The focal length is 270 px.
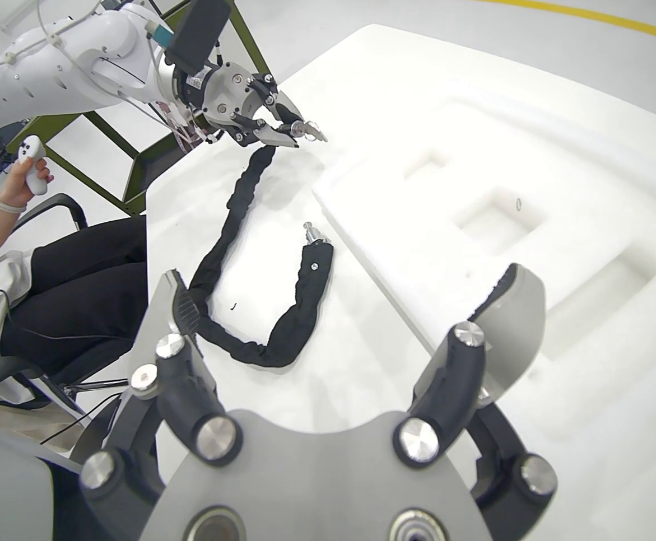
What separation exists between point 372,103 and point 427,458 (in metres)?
0.442

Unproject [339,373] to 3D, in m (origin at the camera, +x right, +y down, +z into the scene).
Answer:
(0.009, 0.091, 0.238)

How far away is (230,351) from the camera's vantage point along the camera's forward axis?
0.272 meters

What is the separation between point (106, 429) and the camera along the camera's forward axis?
2.022 ft

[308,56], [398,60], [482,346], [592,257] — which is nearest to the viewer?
[482,346]

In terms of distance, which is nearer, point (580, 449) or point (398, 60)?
point (580, 449)

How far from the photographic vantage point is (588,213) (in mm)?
178

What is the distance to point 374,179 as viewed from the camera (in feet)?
0.880

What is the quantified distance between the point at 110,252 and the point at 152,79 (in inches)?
20.30

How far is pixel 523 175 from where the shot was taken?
0.687ft

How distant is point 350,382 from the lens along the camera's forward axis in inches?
9.11

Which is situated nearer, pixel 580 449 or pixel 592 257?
pixel 580 449

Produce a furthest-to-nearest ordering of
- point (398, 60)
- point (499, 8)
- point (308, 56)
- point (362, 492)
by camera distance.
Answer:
point (308, 56)
point (499, 8)
point (398, 60)
point (362, 492)

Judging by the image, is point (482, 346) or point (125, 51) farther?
point (125, 51)

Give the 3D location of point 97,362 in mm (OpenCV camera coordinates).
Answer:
(-529, 213, 598)

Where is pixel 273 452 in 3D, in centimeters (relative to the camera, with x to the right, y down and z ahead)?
(-1.2, 3.9, 5.8)

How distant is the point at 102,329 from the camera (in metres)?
0.556

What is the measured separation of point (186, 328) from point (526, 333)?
4.39 inches

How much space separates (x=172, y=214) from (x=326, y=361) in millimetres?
399

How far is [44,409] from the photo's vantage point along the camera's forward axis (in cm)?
64.3

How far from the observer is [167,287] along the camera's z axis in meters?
0.101

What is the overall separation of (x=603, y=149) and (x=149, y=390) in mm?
316

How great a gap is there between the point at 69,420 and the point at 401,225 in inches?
38.16
